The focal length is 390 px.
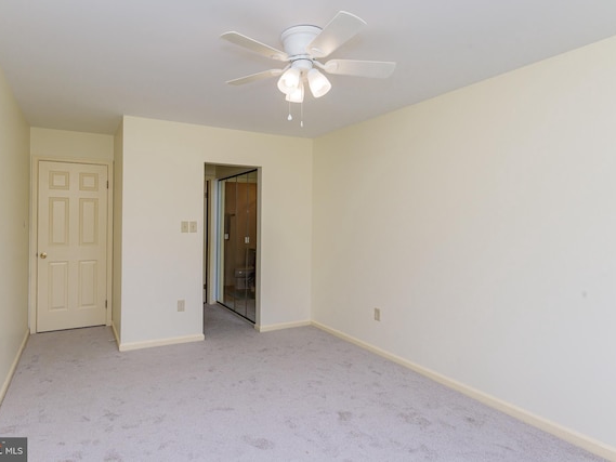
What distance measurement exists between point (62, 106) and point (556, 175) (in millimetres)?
4011

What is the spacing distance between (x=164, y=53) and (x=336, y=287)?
2994mm

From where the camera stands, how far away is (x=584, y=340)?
2.36 m

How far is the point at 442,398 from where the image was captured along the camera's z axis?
293 centimetres

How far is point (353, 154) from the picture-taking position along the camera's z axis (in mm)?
4216

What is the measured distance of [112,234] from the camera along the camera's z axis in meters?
4.75

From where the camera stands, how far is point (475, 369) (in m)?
2.96

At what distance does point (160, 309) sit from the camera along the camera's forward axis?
4046 millimetres

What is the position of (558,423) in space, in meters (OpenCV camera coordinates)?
(1.55, 1.20, 2.47)

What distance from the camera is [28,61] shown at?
8.31 ft

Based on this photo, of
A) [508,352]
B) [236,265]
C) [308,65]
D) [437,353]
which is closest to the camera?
[308,65]

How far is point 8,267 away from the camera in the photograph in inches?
118

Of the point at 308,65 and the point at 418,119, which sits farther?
the point at 418,119

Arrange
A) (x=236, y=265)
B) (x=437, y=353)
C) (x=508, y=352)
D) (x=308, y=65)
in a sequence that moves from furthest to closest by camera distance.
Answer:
(x=236, y=265) → (x=437, y=353) → (x=508, y=352) → (x=308, y=65)

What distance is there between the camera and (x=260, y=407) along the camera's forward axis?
2.73m

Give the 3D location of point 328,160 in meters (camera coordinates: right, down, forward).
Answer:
(0.24, -0.83, 4.63)

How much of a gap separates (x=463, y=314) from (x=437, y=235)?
2.15 ft

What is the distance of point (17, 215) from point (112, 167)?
142 centimetres

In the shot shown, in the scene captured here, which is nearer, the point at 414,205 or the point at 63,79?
the point at 63,79

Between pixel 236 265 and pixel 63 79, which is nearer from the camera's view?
pixel 63 79

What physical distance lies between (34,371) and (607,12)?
461 centimetres

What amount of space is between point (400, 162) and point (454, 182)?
638mm

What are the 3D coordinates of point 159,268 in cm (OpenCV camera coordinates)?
(-154, 39, 403)
